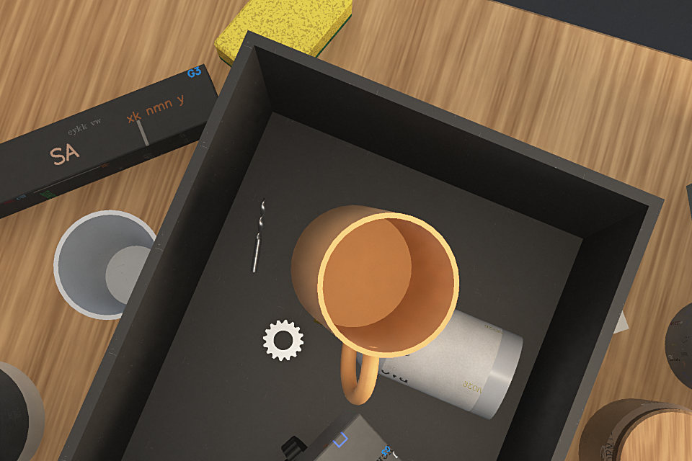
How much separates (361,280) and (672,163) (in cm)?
26.1

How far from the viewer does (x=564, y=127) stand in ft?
2.574

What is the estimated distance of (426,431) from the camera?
0.754m

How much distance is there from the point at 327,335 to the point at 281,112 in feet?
0.543

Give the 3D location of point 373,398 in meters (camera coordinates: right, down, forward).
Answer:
(0.020, 0.120, 0.757)

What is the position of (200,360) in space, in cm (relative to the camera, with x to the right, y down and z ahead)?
(-10.4, 9.3, 76.0)

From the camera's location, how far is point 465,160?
0.684 meters

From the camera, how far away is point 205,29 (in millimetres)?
793

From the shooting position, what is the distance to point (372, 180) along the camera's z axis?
2.546ft

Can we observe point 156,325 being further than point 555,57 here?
No

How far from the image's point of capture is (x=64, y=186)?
756 mm

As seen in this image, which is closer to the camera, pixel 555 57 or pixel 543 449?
pixel 543 449

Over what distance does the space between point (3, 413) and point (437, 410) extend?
295mm

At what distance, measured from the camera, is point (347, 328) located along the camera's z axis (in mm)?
687

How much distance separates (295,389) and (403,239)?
0.144 m

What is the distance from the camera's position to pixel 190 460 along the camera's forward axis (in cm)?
75.1

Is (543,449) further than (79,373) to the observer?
No

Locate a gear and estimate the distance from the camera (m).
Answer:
(273, 334), 0.749 m
